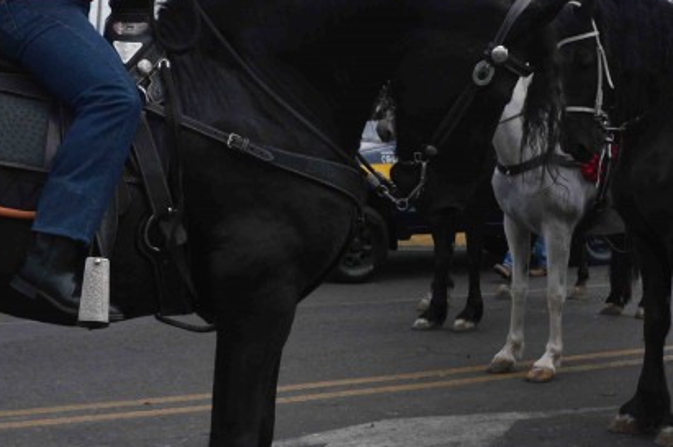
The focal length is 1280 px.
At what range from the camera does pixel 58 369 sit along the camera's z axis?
8.84 m

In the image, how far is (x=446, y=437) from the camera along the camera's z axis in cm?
721

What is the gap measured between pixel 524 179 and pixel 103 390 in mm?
3510

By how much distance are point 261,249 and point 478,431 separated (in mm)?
3375

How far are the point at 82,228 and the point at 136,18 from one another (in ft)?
2.88

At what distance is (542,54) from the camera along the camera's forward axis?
4.51 m

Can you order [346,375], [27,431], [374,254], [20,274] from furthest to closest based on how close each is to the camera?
[374,254] → [346,375] → [27,431] → [20,274]

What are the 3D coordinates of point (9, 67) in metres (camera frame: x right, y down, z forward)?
(-1.17, -0.55, 4.49)

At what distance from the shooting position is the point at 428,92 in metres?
4.54

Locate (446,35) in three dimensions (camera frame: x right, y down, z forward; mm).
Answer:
(385, -665, 4527)

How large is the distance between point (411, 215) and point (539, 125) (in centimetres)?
840

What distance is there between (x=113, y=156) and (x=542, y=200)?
18.8 ft

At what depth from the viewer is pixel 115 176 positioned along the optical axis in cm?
427

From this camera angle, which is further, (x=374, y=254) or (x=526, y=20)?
(x=374, y=254)

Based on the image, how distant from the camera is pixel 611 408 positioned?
8182 mm

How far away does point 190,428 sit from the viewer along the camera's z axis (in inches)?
283

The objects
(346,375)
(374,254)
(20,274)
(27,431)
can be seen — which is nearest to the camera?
(20,274)

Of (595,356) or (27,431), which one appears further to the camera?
(595,356)

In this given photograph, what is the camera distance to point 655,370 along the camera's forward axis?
7564mm

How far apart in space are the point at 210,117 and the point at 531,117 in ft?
4.51

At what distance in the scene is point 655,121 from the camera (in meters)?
7.65

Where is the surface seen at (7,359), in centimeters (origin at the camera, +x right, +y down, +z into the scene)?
(-239, 98, 921)

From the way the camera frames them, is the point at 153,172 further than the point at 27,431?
No
